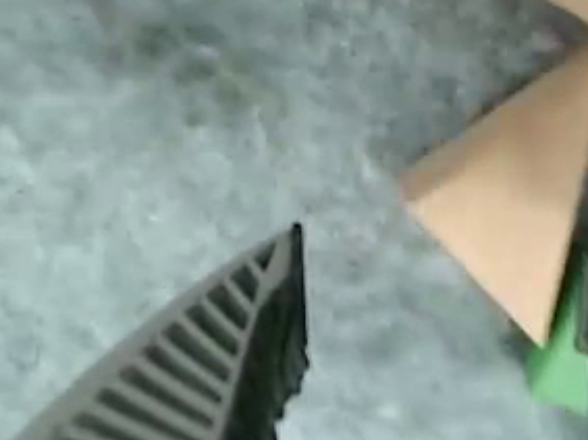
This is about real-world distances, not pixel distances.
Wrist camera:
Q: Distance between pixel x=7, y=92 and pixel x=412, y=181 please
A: 6.1 cm.
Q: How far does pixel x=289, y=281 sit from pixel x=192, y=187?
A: 3.5 cm.
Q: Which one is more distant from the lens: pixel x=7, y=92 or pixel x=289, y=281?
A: Pixel x=7, y=92.
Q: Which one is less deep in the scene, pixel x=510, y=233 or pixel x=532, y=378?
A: Pixel x=510, y=233.
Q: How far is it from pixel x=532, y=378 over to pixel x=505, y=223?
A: 3.5 cm.
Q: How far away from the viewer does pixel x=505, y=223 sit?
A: 13.2 cm.
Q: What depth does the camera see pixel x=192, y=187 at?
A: 14.8 cm.
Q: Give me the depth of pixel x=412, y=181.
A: 13.9 cm.
